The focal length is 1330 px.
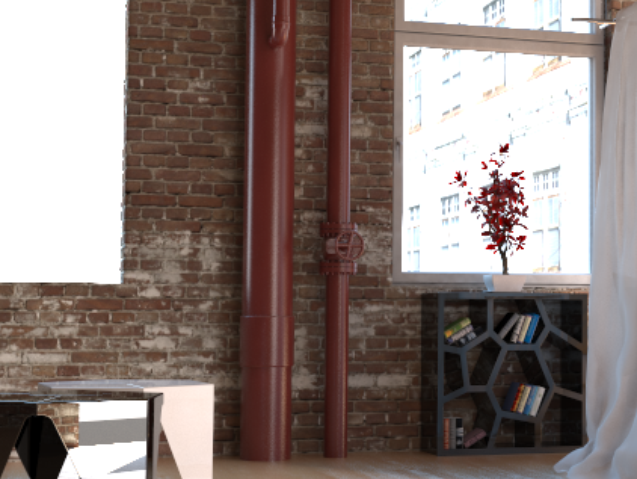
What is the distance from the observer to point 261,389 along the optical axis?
21.8 feet

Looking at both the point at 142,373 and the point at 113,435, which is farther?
the point at 142,373

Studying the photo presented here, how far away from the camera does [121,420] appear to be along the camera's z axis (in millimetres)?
3649

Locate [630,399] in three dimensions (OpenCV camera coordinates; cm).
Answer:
(135, 69, 568)

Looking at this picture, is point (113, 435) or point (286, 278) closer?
point (113, 435)

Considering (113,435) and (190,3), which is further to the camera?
(190,3)

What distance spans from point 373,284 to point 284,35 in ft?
4.68

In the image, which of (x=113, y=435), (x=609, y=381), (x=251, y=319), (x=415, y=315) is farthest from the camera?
(x=415, y=315)

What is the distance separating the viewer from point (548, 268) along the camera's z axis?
7440 millimetres

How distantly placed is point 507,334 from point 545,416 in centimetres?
59

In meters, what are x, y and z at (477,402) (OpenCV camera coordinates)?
(0.87, 0.88, 7.14)

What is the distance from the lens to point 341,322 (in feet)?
22.3

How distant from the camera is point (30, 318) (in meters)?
6.72

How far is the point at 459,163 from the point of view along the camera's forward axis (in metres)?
7.36

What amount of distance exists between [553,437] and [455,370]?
2.50 feet

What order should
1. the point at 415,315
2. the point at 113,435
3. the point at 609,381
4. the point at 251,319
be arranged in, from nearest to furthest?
the point at 113,435
the point at 609,381
the point at 251,319
the point at 415,315

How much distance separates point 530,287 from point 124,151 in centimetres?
232

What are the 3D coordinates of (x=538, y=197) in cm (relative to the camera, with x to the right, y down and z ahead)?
(124, -24, 745)

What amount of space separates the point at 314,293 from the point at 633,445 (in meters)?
2.16

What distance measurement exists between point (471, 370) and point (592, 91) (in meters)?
1.76

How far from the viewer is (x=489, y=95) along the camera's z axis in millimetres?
7418

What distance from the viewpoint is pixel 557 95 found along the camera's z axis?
7510mm

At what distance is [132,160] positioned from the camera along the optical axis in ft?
22.5
